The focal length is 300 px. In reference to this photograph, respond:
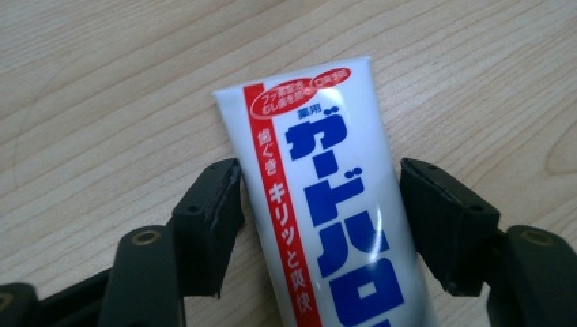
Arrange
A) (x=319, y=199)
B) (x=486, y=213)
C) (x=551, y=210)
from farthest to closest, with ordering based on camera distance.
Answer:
(x=551, y=210) → (x=319, y=199) → (x=486, y=213)

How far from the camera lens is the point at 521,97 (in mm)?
121

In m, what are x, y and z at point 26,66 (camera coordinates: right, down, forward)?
(-0.112, -0.042, 0.125)

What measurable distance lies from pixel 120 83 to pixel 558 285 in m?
0.148

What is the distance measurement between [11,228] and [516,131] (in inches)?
7.87

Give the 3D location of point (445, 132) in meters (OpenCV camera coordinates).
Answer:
(0.063, -0.012, 0.118)

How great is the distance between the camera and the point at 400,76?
0.403ft

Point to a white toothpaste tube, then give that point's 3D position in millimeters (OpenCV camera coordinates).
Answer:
(327, 205), at (11, 12, 87)

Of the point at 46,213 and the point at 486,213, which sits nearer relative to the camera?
the point at 486,213

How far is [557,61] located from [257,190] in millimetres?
136

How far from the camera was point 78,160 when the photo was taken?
0.382ft

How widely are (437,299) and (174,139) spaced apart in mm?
115

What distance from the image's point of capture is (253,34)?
12.8cm

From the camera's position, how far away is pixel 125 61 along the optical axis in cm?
12.5

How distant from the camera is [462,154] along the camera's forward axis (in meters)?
0.116

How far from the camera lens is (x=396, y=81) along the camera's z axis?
123 mm

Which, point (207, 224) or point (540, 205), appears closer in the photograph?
point (207, 224)

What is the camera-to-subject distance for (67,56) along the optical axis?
12.6 centimetres
